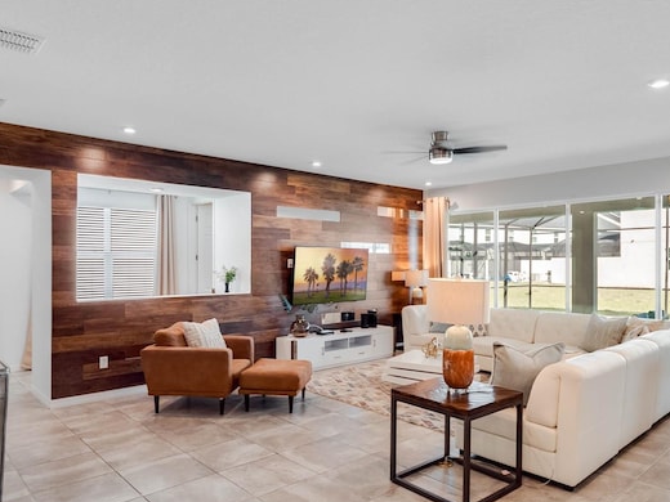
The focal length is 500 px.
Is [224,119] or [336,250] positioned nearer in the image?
[224,119]

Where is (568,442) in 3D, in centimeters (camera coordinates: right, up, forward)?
(147, -120, 304)

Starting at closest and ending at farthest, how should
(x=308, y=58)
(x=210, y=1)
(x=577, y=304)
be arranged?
(x=210, y=1)
(x=308, y=58)
(x=577, y=304)

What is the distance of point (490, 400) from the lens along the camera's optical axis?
3.02 meters

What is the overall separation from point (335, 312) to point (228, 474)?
13.8ft

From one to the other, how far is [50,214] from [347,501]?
159 inches

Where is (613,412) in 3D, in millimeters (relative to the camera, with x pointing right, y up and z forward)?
(1965, -1140, 3403)

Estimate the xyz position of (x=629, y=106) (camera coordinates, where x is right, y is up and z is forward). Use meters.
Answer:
(2.44, 1.20, 4.10)

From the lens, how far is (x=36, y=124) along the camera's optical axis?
4827mm

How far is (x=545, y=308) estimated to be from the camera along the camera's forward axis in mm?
7572

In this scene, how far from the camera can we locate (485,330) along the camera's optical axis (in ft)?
22.7

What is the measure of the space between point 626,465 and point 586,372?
1008 millimetres

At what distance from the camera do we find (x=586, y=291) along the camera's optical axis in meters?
6.97

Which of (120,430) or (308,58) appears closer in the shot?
(308,58)

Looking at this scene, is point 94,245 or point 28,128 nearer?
point 28,128

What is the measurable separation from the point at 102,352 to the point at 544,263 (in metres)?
6.18

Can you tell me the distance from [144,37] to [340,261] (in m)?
4.77

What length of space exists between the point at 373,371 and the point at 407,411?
182cm

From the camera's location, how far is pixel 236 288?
669 centimetres

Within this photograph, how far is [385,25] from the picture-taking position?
2765 mm

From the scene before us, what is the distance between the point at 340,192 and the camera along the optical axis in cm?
761

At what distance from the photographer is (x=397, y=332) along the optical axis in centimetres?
826

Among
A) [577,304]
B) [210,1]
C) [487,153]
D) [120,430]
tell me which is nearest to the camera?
[210,1]
